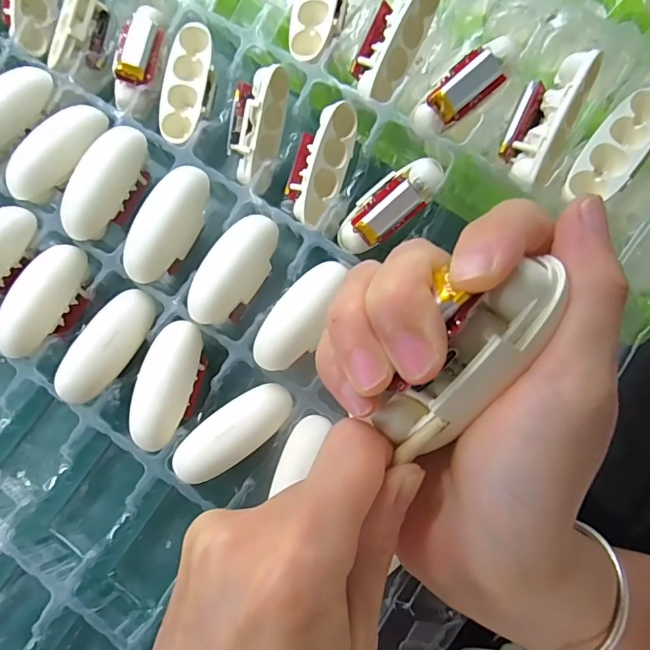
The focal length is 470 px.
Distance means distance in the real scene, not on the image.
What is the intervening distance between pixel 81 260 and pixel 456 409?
228mm

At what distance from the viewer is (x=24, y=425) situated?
10.31 inches

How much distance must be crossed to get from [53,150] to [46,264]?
67 millimetres

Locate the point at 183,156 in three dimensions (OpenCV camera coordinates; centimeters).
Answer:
(-7.7, -9.1, 26.0)

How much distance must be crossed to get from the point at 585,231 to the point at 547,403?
45 mm

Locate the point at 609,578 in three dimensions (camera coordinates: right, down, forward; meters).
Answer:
(0.109, 0.097, 0.174)

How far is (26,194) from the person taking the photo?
0.264 m

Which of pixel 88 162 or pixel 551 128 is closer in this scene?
pixel 551 128

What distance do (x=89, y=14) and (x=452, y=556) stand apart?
337 millimetres

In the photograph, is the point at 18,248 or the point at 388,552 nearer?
the point at 388,552

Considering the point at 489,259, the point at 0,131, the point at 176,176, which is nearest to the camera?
the point at 489,259

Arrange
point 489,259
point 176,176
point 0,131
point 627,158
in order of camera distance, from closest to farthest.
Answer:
point 489,259 < point 627,158 < point 176,176 < point 0,131

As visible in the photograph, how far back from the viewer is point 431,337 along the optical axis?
0.353 feet

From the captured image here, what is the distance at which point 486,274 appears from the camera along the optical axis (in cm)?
10.4

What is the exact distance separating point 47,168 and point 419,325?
25.4 centimetres

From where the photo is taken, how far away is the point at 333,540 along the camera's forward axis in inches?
4.24

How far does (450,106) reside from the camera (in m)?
0.234

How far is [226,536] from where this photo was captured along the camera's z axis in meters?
0.114

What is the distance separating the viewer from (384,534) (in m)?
0.120

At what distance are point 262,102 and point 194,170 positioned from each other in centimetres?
5.0

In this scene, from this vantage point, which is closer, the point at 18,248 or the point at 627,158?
the point at 627,158

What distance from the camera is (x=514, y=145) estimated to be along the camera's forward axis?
0.768 feet

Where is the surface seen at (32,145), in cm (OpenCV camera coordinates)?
(-16.0, -9.7, 26.0)
